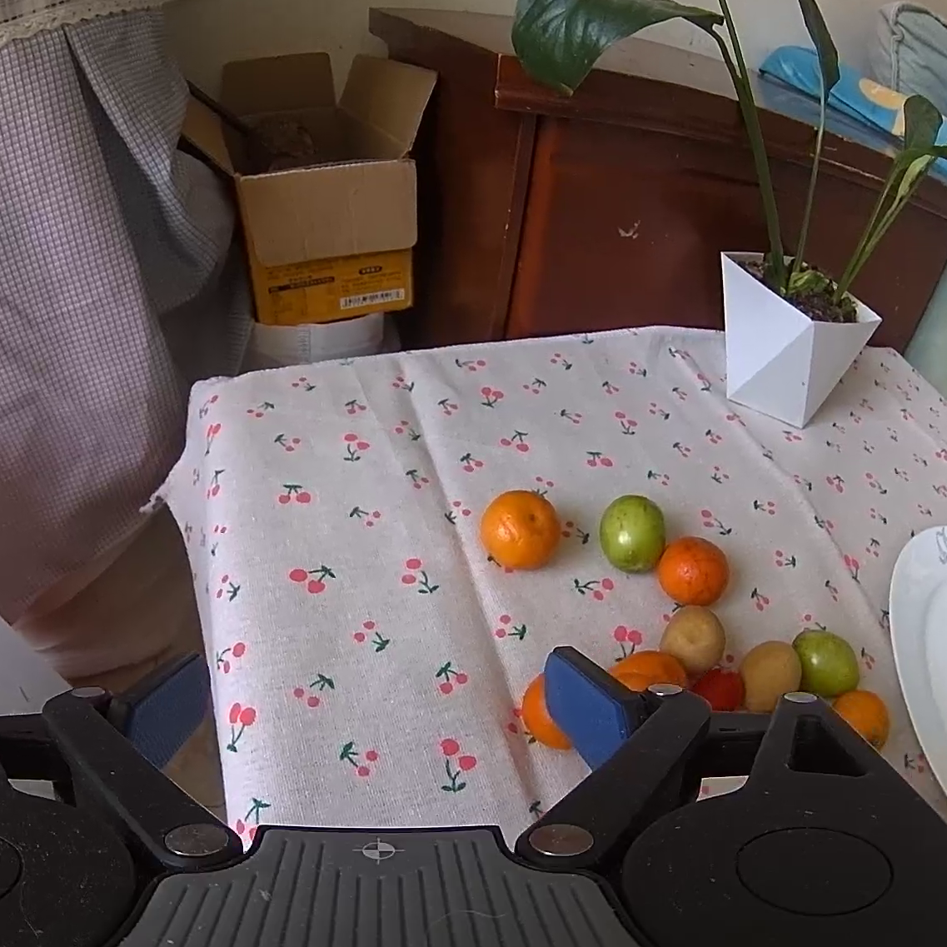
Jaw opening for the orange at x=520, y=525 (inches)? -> 1.3 inches
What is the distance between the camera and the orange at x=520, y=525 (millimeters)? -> 239 millimeters
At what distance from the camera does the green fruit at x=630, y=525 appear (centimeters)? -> 24.0 centimeters
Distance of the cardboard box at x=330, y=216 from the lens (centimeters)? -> 40.5 centimeters
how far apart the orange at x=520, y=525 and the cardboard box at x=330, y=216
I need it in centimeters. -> 28.4 centimeters
